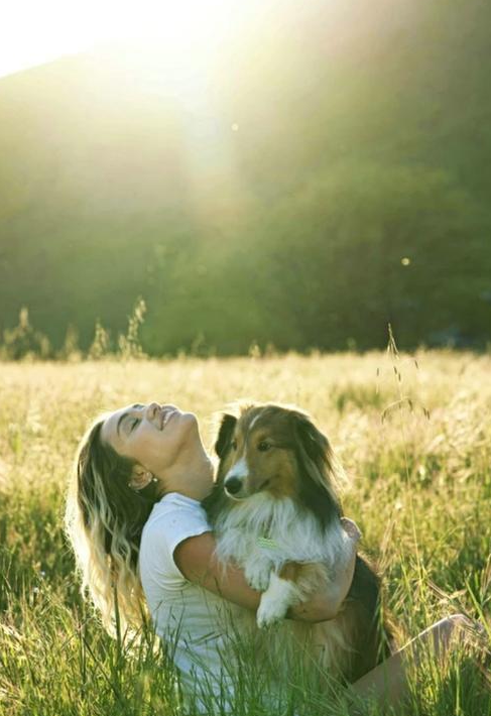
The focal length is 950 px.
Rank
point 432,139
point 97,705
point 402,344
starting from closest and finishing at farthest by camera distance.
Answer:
point 97,705, point 402,344, point 432,139

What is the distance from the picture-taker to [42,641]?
3016 millimetres

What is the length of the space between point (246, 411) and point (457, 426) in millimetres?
2867

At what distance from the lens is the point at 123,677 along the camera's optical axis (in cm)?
281

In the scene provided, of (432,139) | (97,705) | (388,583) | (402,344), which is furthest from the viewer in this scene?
(432,139)

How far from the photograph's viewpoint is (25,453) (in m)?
6.58

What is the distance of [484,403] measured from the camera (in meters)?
8.47

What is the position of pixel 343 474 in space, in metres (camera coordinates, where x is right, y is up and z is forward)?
(0.37, -0.44, 3.57)

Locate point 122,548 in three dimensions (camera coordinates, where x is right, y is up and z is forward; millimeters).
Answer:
(-493, -762, 3780)

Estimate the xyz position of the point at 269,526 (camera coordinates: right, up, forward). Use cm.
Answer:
(9, -60, 337)

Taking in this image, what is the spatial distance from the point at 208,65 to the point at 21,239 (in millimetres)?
19042

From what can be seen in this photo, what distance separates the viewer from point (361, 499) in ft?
17.7

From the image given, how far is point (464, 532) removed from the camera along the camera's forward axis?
199 inches

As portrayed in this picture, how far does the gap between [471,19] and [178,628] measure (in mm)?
73666

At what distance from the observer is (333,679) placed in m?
3.00

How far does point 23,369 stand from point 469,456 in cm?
988

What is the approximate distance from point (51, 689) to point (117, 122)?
216 ft

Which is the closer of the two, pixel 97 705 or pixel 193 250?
pixel 97 705

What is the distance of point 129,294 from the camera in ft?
172

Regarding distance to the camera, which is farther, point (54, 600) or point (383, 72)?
point (383, 72)

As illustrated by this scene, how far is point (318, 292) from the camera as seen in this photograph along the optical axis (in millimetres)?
47905

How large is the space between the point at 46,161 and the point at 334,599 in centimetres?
6174

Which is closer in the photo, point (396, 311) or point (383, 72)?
point (396, 311)
